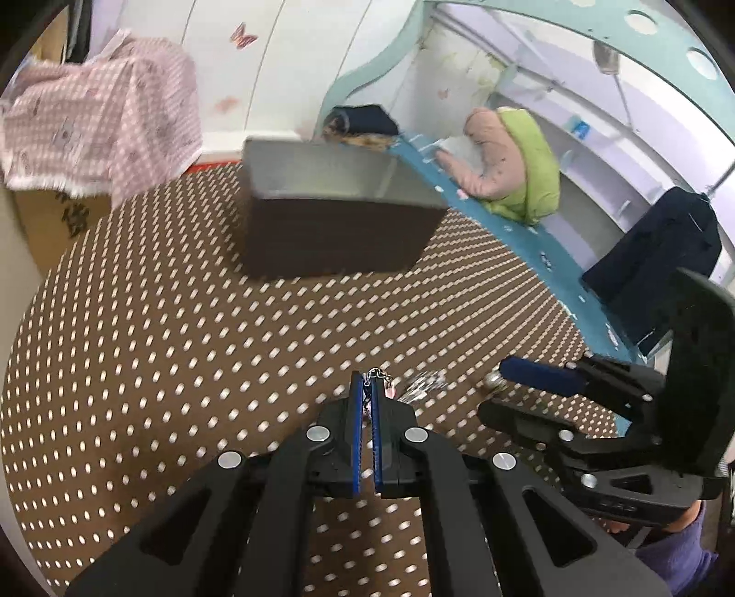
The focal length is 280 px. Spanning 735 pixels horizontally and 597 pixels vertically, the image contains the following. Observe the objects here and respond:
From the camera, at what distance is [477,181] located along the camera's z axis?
126.2cm

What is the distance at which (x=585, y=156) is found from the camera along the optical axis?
112.2 centimetres

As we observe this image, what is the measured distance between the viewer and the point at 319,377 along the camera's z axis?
158mm

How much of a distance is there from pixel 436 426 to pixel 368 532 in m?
0.077

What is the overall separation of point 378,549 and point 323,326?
0.137 m

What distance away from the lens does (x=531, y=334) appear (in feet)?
0.839

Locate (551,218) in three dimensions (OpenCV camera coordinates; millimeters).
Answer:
(1156, -568, 1469)

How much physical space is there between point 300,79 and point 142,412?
151.7 cm

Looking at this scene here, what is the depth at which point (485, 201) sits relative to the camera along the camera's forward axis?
4.268ft

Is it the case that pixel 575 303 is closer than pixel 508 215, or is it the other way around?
pixel 575 303

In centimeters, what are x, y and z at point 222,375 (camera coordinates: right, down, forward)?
(-7.9, 3.7, 13.6)

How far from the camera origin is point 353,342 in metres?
0.182

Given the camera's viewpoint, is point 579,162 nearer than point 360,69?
No

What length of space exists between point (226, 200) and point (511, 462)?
28.1 cm

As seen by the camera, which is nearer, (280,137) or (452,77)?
(280,137)

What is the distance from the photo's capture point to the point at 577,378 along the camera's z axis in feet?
0.455

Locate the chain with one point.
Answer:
(378, 374)

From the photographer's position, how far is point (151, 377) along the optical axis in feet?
0.387

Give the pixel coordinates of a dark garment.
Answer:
[662,248]
